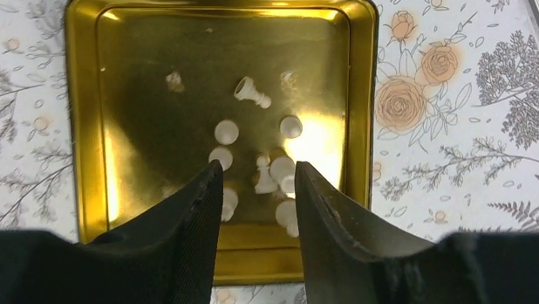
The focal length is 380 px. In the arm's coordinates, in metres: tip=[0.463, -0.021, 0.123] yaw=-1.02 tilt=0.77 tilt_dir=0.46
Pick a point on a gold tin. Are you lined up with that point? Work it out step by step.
Gold tin: pixel (146, 40)
Where the gripper would land if lowered straight down: (248, 133)
Error right in the image ≈ -0.067 m
Error up in the image ≈ 0.062 m
Image right, in the arm's axes = (cos(yaw), sin(yaw)) = (cos(-1.02), sin(-1.02)) = (0.523, -0.852)
Image up, in the arm's axes = (-sin(yaw), cos(yaw)) = (0.852, 0.523)
Move = error right × image right + error up × image up = -0.067 × (0.523, -0.852) + 0.062 × (0.852, 0.523) = (0.018, 0.090) m
Goal = tip + move = (0.463, -0.021) + (0.018, 0.090) = (0.481, 0.069) m
Length of the move = √(0.018² + 0.090²) = 0.092 m
Lined up (within 0.02 m)? 0.092 ≥ 0.02, so no
